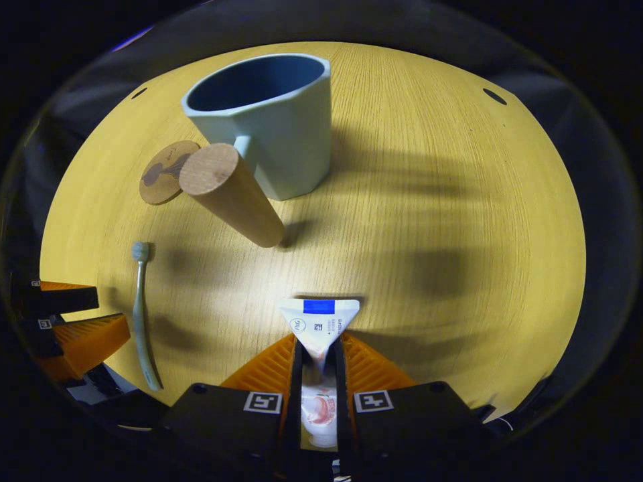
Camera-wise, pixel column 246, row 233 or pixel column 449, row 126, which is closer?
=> Pixel column 246, row 233.
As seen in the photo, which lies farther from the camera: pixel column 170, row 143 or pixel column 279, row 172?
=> Pixel column 170, row 143.
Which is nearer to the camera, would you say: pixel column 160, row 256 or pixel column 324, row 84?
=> Pixel column 324, row 84.
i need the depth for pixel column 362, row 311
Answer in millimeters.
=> 126 mm.
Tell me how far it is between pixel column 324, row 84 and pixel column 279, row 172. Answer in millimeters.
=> 57 mm.
